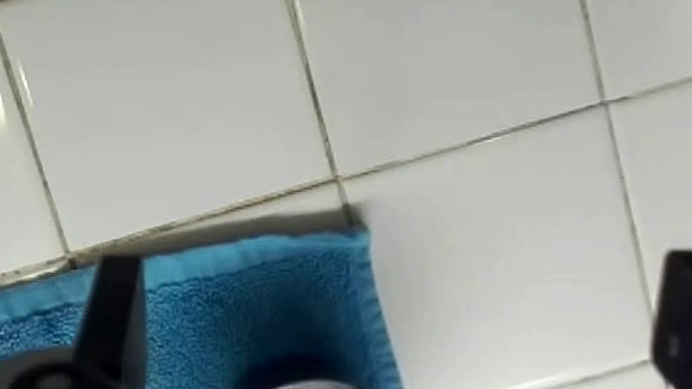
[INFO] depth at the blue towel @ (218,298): 0.38 meters
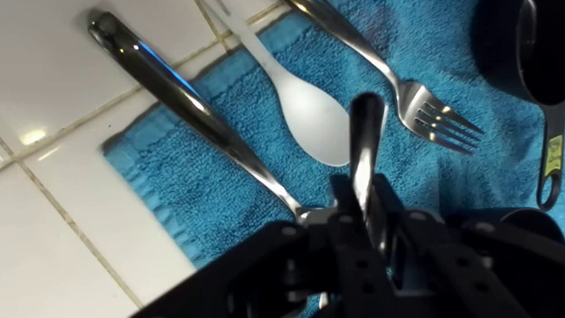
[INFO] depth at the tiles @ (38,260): 0.19 meters
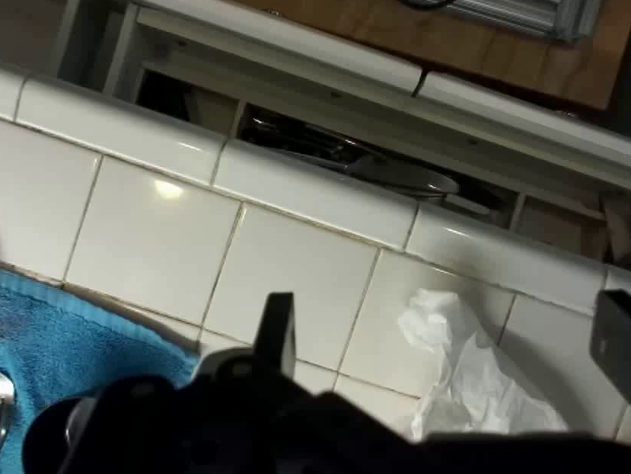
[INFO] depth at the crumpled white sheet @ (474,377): 0.41 meters
